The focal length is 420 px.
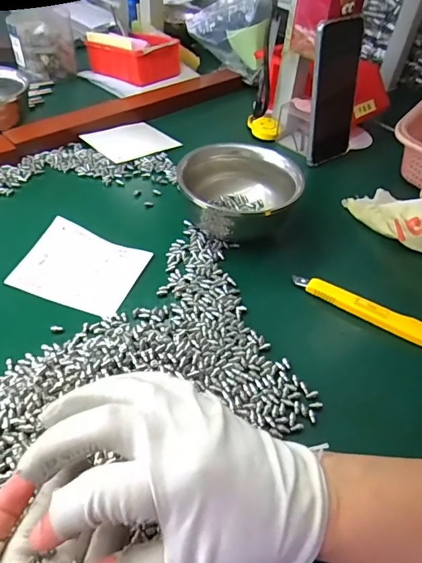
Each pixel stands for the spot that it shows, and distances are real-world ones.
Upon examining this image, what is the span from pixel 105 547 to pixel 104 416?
0.069 meters

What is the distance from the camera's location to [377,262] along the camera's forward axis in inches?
17.84

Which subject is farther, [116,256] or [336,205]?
[336,205]

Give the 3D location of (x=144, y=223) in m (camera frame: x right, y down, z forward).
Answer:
(-0.074, -0.064, 0.465)

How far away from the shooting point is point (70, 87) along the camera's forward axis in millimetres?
748

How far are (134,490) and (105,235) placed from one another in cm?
31.3

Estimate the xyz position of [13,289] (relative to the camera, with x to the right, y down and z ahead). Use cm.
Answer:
(-18.2, 0.8, 38.8)

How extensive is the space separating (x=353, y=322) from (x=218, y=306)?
12.5 centimetres

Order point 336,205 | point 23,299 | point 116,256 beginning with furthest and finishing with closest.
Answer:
1. point 336,205
2. point 116,256
3. point 23,299

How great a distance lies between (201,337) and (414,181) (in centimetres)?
36.5

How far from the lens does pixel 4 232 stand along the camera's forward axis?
17.37 inches

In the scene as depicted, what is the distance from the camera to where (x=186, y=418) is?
206 millimetres

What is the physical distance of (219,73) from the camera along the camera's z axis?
2.366 feet

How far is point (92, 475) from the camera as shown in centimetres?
19.0

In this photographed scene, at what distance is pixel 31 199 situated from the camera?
1.597 feet

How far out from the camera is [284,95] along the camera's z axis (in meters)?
0.592

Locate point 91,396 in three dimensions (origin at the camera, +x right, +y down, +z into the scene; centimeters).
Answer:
(-6.1, 5.8, 21.4)

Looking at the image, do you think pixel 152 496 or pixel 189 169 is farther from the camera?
pixel 189 169

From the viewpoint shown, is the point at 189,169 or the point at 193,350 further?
the point at 189,169

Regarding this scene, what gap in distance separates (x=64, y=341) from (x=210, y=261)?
159 millimetres

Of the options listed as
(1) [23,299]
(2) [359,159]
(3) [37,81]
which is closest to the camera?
(1) [23,299]

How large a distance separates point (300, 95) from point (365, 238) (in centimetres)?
24.5

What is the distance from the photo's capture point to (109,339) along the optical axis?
1.126 feet
